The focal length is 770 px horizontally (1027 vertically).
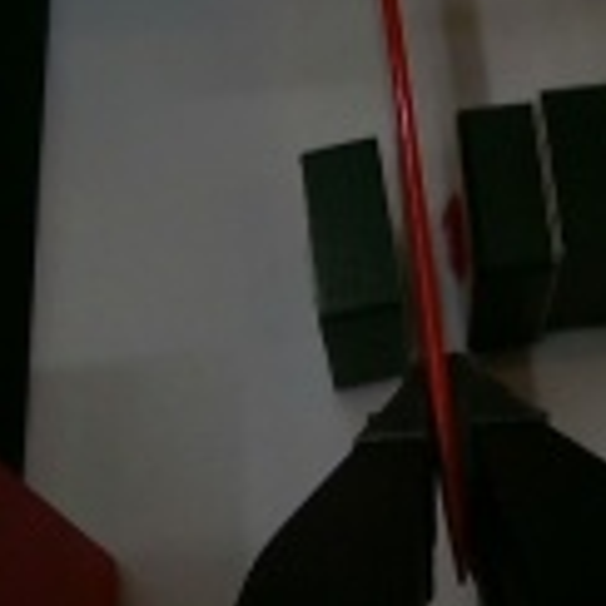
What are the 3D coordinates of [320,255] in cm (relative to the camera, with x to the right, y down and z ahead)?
(0.4, -0.8, 17.1)

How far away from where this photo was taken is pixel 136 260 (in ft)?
0.717

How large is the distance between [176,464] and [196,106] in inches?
3.17

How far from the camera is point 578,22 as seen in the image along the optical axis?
21.8cm

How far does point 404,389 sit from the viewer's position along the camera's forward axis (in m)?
0.127

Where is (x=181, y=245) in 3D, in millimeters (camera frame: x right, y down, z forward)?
(-32, -12, 217)

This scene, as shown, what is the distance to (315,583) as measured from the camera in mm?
80

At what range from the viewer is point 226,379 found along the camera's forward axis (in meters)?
0.202

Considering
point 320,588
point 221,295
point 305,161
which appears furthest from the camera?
point 221,295

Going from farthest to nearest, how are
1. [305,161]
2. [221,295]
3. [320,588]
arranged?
[221,295], [305,161], [320,588]

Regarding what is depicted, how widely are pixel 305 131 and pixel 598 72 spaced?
8.6 cm

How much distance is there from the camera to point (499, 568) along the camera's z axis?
3.86 inches

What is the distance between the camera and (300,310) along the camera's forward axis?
205mm

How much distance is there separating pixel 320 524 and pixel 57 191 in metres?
0.163

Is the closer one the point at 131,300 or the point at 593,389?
the point at 593,389

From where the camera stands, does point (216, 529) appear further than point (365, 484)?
Yes

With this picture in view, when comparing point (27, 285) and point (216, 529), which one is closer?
point (216, 529)

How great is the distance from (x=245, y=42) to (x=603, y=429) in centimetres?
13.4

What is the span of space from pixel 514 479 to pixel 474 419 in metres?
0.018

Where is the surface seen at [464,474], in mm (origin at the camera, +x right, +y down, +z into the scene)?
(25, 20, 116)

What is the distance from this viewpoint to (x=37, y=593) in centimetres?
14.6

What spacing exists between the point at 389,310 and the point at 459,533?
5.3cm

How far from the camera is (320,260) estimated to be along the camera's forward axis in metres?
0.170
